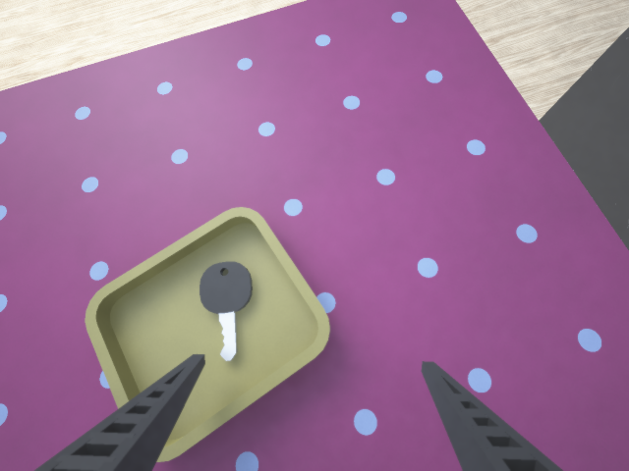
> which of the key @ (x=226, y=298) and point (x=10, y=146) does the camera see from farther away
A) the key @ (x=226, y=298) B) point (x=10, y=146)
B
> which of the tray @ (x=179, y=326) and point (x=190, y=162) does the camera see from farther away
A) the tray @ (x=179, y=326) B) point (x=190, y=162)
B
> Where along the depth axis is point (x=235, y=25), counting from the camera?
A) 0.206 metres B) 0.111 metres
A
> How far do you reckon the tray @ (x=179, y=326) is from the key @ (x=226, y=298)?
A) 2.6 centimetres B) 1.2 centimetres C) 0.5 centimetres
A
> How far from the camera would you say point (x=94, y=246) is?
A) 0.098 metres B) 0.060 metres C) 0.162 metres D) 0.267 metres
C
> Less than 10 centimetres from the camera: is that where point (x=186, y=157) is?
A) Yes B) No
B
